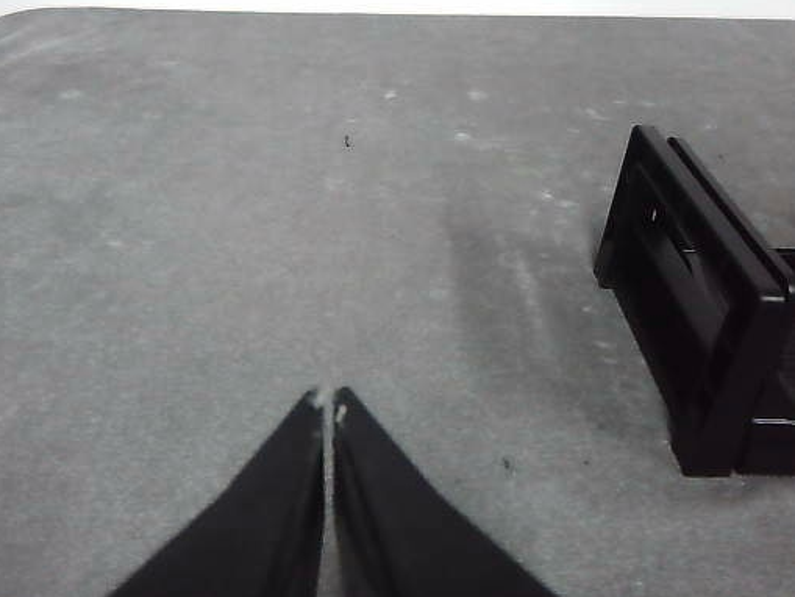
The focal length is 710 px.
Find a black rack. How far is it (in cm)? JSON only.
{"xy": [717, 307], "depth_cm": 24.2}
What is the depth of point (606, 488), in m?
0.246
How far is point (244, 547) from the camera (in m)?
0.076
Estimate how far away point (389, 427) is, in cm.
26.8
